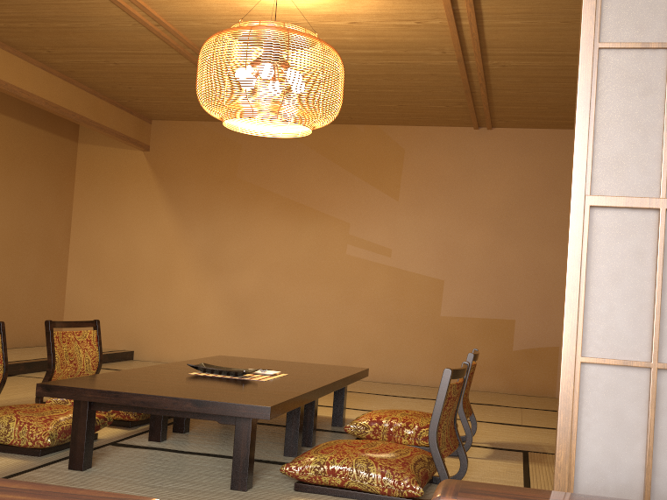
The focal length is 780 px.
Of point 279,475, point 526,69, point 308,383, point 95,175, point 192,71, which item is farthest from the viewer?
point 95,175

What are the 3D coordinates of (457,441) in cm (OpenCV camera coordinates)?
(52, 81, 324)

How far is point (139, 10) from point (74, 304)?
418cm

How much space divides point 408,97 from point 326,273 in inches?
79.0

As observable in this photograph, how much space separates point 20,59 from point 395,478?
473 cm

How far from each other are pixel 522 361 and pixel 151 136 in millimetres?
4407

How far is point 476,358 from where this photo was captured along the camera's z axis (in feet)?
13.7

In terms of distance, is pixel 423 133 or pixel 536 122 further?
pixel 423 133

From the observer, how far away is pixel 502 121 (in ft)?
23.3

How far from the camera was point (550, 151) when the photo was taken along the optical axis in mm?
7236

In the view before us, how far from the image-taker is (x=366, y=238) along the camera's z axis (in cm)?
758

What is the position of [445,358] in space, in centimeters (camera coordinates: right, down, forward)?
(107, 103, 732)

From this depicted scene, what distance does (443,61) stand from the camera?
5.50 m

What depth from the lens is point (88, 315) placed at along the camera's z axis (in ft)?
27.0

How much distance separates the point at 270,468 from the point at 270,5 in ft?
8.96

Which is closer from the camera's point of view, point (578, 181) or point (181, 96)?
point (578, 181)

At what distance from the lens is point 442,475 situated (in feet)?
9.58

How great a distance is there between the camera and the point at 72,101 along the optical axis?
680 centimetres

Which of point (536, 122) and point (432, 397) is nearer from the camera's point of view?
point (432, 397)

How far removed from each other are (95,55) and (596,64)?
525 cm

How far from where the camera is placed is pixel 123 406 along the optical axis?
322 cm

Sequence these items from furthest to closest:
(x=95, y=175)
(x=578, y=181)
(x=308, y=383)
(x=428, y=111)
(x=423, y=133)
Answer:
(x=95, y=175), (x=423, y=133), (x=428, y=111), (x=308, y=383), (x=578, y=181)

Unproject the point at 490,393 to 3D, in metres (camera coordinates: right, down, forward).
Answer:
(1.44, 1.32, 7.08)
